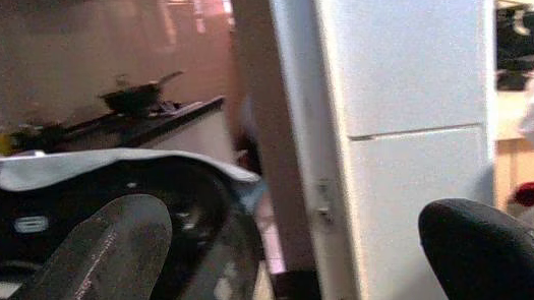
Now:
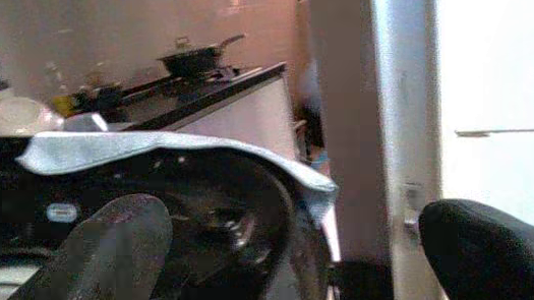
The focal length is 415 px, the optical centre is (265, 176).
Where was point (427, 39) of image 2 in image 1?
[321, 68]
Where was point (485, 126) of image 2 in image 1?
[370, 131]
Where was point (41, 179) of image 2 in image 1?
[9, 197]
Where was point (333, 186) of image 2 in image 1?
[257, 179]
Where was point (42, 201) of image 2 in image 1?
[10, 217]
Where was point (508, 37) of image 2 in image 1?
[376, 65]
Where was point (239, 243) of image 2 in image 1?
[187, 226]
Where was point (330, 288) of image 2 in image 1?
[262, 264]
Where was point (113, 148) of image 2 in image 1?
[77, 165]
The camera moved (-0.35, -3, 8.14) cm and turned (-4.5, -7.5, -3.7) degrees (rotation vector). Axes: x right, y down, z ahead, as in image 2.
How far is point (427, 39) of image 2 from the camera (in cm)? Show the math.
In image 1: (321, 68)
Lens distortion: small
Without the rotation = (321, 68) rotated by (4.5, 7.5, 3.7) degrees = (388, 35)
Disparity in x = 388 - 427 = -39 px
Pixels from centre = 388 - 265 = 123 px
Depth = (focal length * move right - pixels from centre * move ahead) / disparity = (415 * (-0.35) - 123 * 8.14) / (-39) = (-145.25 - 1001.22) / (-39) = -1146.47 / (-39) = 29.4 cm
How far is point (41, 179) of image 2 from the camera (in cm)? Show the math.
In image 1: (9, 197)
Lens distortion: small
Without the rotation = (9, 197) rotated by (4.5, 7.5, 3.7) degrees = (79, 150)
Disparity in x = 79 - 41 = 38 px
Pixels from centre = 79 - 265 = -186 px
Depth = (focal length * move right - pixels from centre * move ahead) / disparity = (415 * (-0.35) - (-186) * 8.14) / 38 = (-145.25 - (-1514.04)) / 38 = 1368.79 / 38 = 36.0 cm
